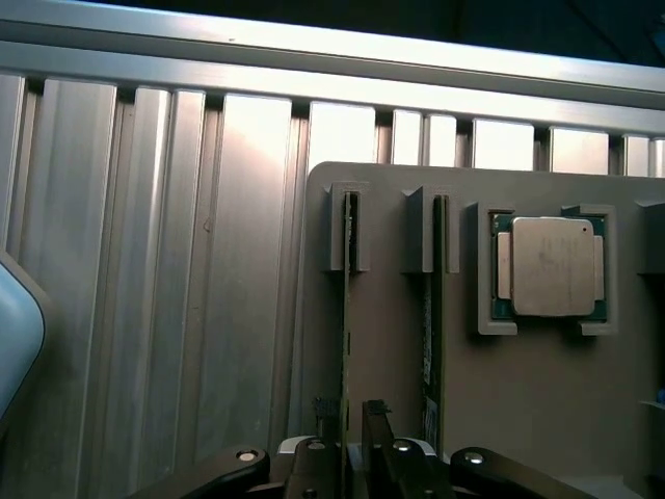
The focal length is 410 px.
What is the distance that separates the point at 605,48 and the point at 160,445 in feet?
4.920

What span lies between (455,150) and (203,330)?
147 mm

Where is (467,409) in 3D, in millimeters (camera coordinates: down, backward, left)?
(69, -183, -61)

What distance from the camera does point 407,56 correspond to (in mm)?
199

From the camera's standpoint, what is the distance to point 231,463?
0.093 meters

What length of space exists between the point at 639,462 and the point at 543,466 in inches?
1.87

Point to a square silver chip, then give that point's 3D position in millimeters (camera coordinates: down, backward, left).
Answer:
(552, 264), at (4, -175, -95)

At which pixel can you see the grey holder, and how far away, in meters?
(390, 334), 0.182 meters

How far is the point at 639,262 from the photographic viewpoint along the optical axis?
0.195 meters

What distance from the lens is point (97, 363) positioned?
18.0cm

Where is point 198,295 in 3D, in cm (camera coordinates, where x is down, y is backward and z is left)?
(1.9, -18.5, 6.0)

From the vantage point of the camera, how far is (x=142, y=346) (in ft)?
0.596

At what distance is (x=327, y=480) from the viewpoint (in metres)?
0.087

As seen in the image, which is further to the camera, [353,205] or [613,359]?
[613,359]

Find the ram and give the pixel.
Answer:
(346, 311)

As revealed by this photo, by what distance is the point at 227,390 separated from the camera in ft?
0.600

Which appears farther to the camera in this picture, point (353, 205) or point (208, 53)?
point (208, 53)

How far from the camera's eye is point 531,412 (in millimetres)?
185

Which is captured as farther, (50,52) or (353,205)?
(50,52)

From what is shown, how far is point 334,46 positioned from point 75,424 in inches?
8.22
